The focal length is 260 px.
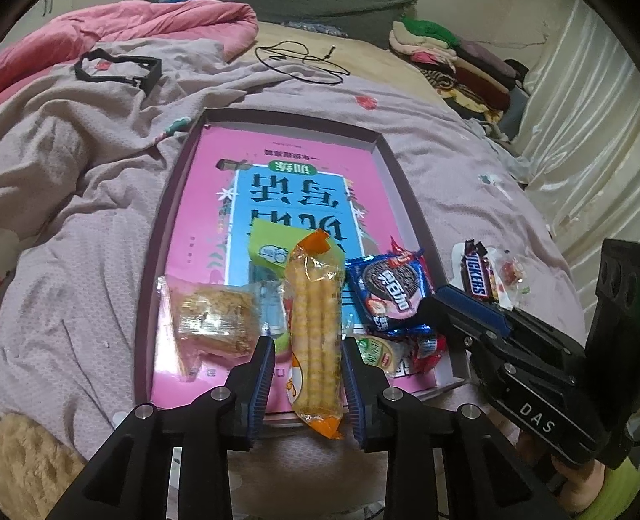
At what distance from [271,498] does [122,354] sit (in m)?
0.137

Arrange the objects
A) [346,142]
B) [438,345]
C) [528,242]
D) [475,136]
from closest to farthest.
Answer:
[438,345], [346,142], [528,242], [475,136]

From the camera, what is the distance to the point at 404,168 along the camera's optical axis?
0.328 meters

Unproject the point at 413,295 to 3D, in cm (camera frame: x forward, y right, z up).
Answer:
(16.8, 6.4, -2.4)

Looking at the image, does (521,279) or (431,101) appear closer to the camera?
(521,279)

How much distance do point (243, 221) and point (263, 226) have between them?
0.037 metres

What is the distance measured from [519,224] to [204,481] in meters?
0.478

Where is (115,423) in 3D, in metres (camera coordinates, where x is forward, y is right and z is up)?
(0.109, -0.140, -0.110)

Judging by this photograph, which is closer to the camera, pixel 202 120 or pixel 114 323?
pixel 114 323

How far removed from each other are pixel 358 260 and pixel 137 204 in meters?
0.203

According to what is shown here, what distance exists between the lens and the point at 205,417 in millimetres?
60

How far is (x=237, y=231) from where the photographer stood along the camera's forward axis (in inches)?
7.88

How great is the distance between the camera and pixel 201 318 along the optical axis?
13.0 cm

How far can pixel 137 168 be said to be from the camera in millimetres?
205

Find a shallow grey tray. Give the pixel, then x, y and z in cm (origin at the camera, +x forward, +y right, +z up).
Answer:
(404, 200), at (26.2, 8.9, 6.4)

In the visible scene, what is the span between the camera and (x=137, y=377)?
0.106 m

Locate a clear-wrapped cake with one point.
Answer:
[210,318]

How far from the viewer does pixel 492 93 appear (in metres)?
1.208

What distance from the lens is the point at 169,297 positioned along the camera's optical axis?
5.41 inches
